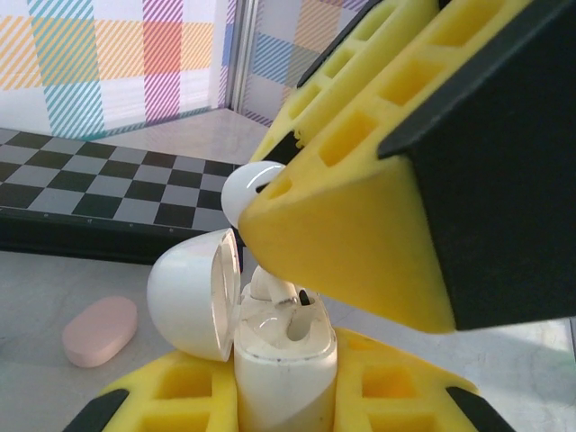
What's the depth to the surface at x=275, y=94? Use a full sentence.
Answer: Seen from the camera, the surface at x=275, y=94 lies at a depth of 0.818 m.
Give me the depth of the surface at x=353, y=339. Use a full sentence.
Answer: The camera's distance to the surface at x=353, y=339 comes out to 0.077 m.
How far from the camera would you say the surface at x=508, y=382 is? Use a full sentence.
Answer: In camera coordinates, the surface at x=508, y=382 has a depth of 0.348 m.
